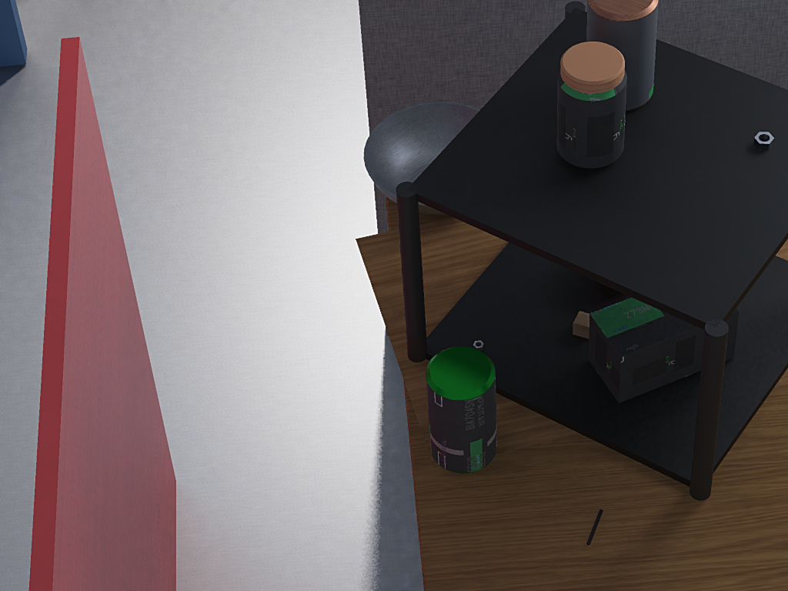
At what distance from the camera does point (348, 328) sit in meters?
2.948

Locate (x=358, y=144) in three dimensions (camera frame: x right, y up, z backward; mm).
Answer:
(-55, 238, -3205)

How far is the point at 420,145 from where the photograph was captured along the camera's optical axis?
228.7 centimetres

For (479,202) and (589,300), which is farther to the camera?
(589,300)

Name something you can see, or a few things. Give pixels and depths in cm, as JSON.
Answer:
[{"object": "jar", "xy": [591, 105], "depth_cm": 185.8}, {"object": "can", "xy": [629, 39], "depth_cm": 190.3}]

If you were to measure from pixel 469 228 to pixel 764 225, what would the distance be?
43.6 centimetres

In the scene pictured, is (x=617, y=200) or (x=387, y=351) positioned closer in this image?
(x=617, y=200)

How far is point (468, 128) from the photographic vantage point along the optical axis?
1971 millimetres

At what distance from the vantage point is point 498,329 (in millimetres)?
2103

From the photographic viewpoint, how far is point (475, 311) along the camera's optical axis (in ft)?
6.961

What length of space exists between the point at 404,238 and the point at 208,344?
1030mm

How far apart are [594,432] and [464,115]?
1.471 ft

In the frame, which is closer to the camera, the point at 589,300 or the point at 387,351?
the point at 589,300

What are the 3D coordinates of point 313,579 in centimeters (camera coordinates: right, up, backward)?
(-10.5, -37.1, -265.9)

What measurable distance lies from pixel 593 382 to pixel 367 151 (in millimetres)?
384

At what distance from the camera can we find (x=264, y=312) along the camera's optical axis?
297.7 centimetres

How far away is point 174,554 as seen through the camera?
2.674 m

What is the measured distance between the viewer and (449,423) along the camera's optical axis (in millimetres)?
1934
